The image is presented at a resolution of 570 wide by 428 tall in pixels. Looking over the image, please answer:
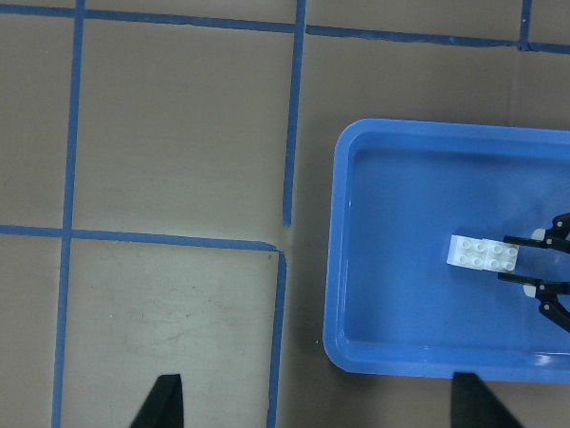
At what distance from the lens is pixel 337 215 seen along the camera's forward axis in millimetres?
457

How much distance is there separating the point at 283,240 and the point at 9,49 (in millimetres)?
369

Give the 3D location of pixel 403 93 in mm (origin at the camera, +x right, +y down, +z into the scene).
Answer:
(131, -133, 488)

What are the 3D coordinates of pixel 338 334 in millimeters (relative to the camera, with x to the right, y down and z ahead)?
(57, 130, 474)

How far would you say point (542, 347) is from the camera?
1.615 feet

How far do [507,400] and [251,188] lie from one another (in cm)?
37.6

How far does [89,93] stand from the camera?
0.488m

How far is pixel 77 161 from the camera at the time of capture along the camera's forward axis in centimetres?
48.9

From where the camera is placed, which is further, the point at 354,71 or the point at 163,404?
the point at 354,71

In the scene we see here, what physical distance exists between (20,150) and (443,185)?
0.471 m

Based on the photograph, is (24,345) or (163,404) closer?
(163,404)

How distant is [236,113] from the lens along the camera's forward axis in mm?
488

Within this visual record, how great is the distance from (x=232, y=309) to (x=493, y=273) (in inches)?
11.59

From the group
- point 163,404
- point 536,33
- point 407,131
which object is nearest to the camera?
point 163,404

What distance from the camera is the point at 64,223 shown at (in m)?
0.490

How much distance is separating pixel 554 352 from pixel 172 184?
1.539 ft

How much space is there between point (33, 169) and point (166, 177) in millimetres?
148

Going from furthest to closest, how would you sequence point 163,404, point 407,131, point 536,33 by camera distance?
point 536,33
point 407,131
point 163,404

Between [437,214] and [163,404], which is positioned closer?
[163,404]

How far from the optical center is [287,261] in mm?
491

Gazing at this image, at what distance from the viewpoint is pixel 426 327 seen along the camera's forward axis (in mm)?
491

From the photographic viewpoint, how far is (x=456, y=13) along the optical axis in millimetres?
487

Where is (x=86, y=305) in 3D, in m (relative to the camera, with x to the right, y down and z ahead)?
(-0.222, 0.102, 0.492)
